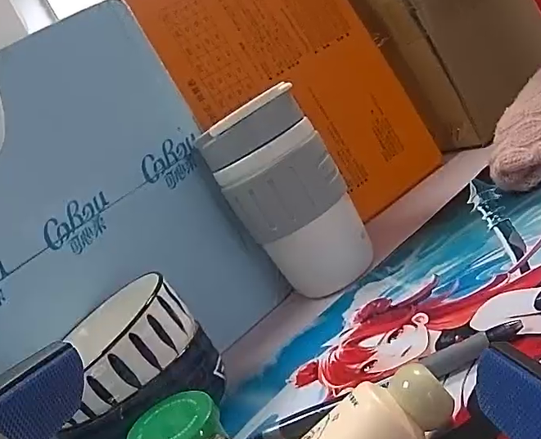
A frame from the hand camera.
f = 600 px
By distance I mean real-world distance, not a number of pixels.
Prompt: Work out how far the spot at pixel <58, 124> is from the spot at pixel <133, 283>. Tell me briefly.
Response: My estimate is 125 mm.

Prompt: Work out how far the spot at pixel <31, 400> is from the spot at pixel <472, 340>. Tell me briefly.
Response: My estimate is 204 mm.

Prompt: Work out how far the spot at pixel <315, 370> is from the spot at pixel <33, 268>. Tell me briefly.
Response: My estimate is 196 mm.

Prompt: How far away from the viewer does the spot at pixel <180, 58> sit? Tell me briefly.
Response: About 500 mm from the camera.

Prompt: I'd like the distance from the camera to the spot at pixel <133, 283>. Tell me briefly.
Response: The spot at pixel <133, 283> sits about 390 mm away.

Prompt: Note to self: check how much farther the spot at pixel <315, 370> is from the camera than the spot at pixel <31, 400>. Tell me briefly.
Response: Around 230 mm, I think.

Prompt: Find the depth of the spot at pixel <472, 340>. Tell me briefly.
Response: 260 mm from the camera.

